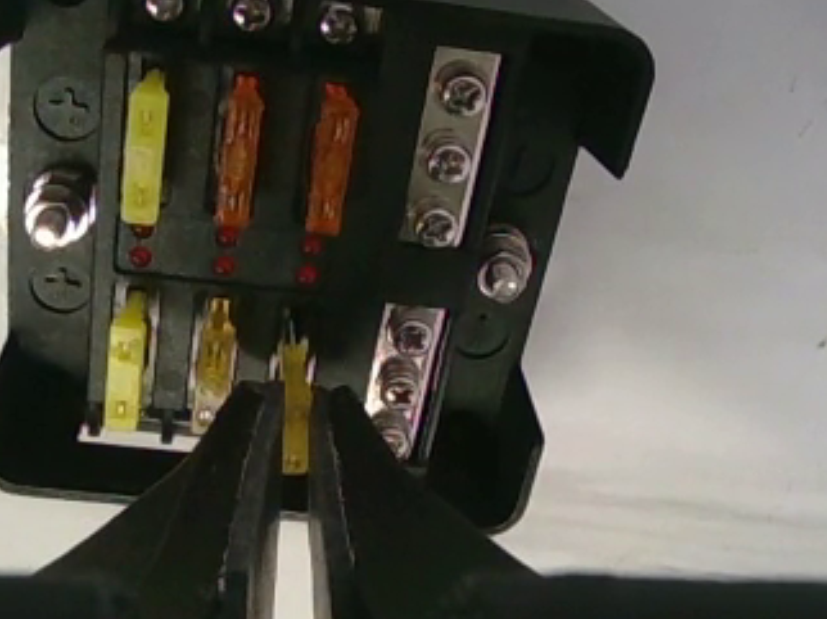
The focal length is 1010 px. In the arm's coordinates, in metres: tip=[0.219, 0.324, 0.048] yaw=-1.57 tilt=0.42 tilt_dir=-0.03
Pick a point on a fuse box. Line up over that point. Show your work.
Fuse box: pixel (291, 160)
Where the gripper would land: (276, 375)
Error right in the picture ≈ 0.003 m
Error up in the picture ≈ 0.035 m
Picture right, in the arm's axes = (cos(yaw), sin(yaw)) = (cos(-1.57), sin(-1.57)) = (0.001, -1.000)
Picture up, in the arm's axes = (-sin(yaw), cos(yaw)) = (1.000, 0.001)
Move = error right × picture right + error up × picture up = 0.003 × (0.001, -1.000) + 0.035 × (1.000, 0.001) = (0.035, -0.003) m
New position = tip + move = (0.219, 0.324) + (0.035, -0.003) = (0.254, 0.321) m
Distance to move = √(0.035² + (-0.003)²) = 0.035 m
Already lined up (within 0.02 m)? 0.035 ≥ 0.02, so no
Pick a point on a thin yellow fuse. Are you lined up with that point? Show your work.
Thin yellow fuse: pixel (147, 98)
Where the gripper would land: (276, 375)
Error right in the picture ≈ -0.016 m
Error up in the picture ≈ 0.045 m
Picture right, in the arm's axes = (cos(yaw), sin(yaw)) = (cos(-1.57), sin(-1.57)) = (0.001, -1.000)
Picture up, in the arm's axes = (-sin(yaw), cos(yaw)) = (1.000, 0.001)
Move = error right × picture right + error up × picture up = -0.016 × (0.001, -1.000) + 0.045 × (1.000, 0.001) = (0.045, 0.016) m
New position = tip + move = (0.219, 0.324) + (0.045, 0.016) = (0.264, 0.340) m
Distance to move = √(0.045² + 0.016²) = 0.048 m
Lined up (within 0.02 m)? 0.048 ≥ 0.02, so no
